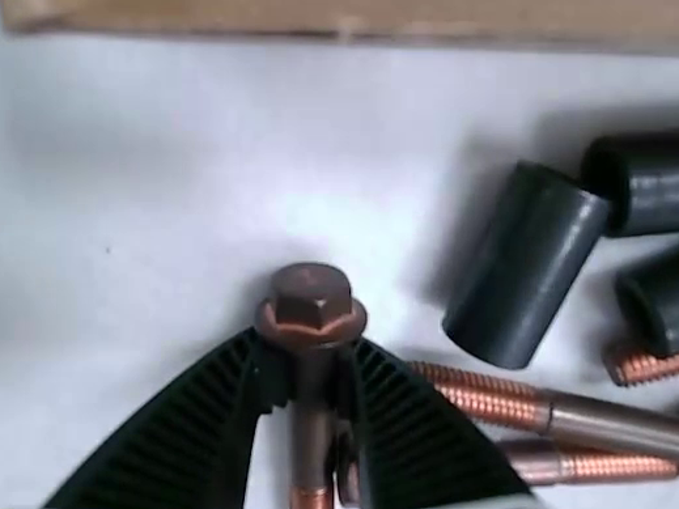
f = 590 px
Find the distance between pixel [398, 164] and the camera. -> 4.5in.
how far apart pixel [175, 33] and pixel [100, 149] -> 1.0in.
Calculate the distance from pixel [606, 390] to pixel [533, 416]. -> 0.9in.
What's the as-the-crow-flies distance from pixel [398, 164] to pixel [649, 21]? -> 2.0in.
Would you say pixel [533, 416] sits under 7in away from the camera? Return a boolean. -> True
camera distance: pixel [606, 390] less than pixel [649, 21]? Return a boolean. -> False
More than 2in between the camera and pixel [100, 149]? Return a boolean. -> True
